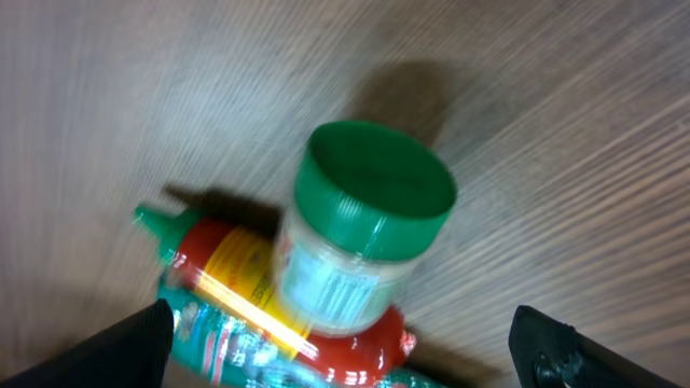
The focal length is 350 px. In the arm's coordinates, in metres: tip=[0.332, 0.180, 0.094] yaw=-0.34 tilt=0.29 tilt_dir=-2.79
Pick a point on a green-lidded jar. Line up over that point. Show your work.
Green-lidded jar: pixel (374, 184)
Spot straight below the gripper: (366, 229)
Error right in the picture ≈ 0.000 m
Error up in the picture ≈ 0.012 m
Picture right, in the arm's axes = (cos(yaw), sin(yaw)) = (cos(-0.34), sin(-0.34)) = (0.943, -0.333)
Picture up, in the arm's axes = (-sin(yaw), cos(yaw)) = (0.333, 0.943)
Move = error right × picture right + error up × picture up = 0.000 × (0.943, -0.333) + 0.012 × (0.333, 0.943) = (0.004, 0.011) m
Target = tip + move = (0.332, 0.180) + (0.004, 0.011) = (0.336, 0.191) m
Distance to move = √(0.004² + 0.011²) = 0.012 m
Lined up to begin with (within 0.02 m)? 0.012 < 0.02, so yes
